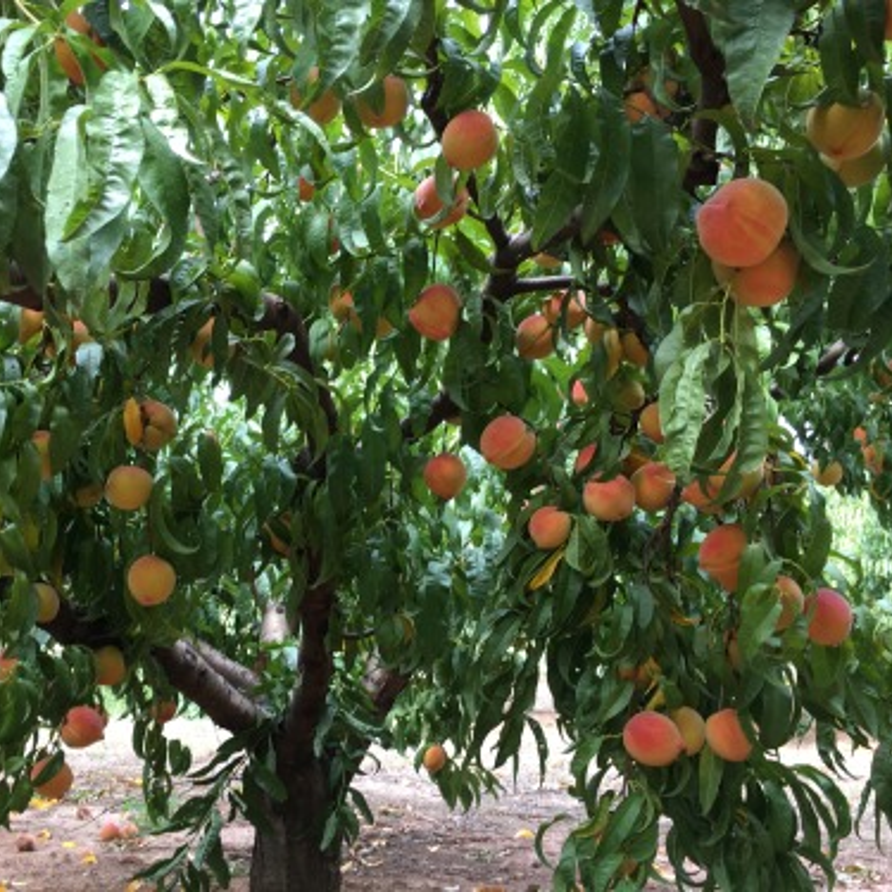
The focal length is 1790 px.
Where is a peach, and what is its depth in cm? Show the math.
Location: (743, 222)
Edge pixels: (705, 250), (781, 193)
Apparent span = √((781 - 705)² + (250 - 193)²) = 95 px
True span ≈ 7.4 cm
Depth = focal length · true span / apparent span = 1790 · 7.4 / 95 = 139.4 cm
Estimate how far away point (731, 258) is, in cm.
140.5
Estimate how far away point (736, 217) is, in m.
1.39
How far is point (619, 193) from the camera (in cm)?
149.4
